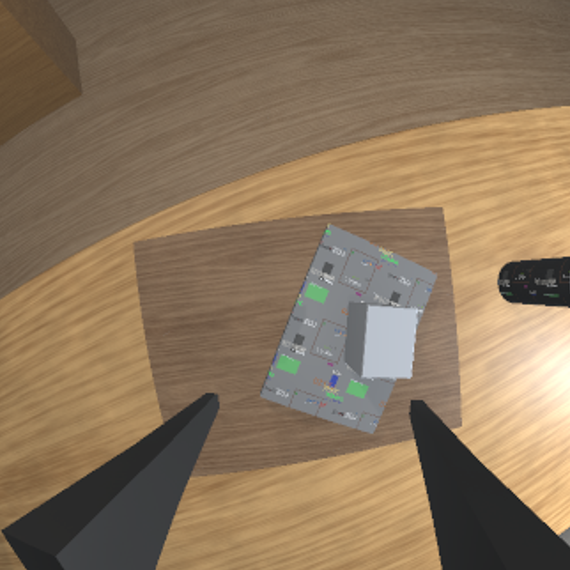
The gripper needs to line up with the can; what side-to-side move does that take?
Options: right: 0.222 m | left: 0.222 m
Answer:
right: 0.222 m
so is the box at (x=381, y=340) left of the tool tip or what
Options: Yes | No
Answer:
No
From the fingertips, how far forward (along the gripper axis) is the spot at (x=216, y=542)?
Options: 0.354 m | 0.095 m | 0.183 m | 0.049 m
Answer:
0.183 m
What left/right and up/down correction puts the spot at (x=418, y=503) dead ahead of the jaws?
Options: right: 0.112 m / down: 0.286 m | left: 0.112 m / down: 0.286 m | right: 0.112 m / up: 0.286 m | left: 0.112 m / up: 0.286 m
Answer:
right: 0.112 m / down: 0.286 m
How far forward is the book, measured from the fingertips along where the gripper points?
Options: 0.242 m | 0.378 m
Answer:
0.242 m
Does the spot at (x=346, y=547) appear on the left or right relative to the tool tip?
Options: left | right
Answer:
right
